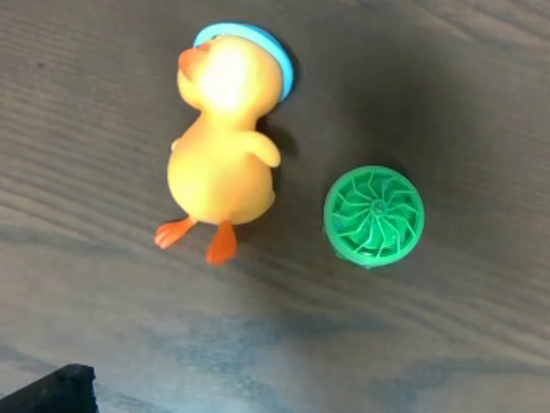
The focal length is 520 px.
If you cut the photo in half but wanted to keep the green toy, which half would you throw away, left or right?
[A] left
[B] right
[A]

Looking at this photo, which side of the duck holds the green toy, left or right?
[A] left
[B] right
[B]

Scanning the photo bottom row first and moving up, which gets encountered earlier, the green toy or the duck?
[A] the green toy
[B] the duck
[A]

